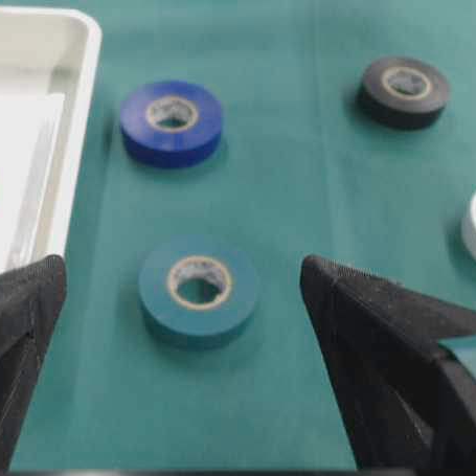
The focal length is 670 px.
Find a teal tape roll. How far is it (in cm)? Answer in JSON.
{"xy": [198, 282], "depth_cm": 41.2}
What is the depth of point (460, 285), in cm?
42.0
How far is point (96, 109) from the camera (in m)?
0.508
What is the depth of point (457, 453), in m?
0.092
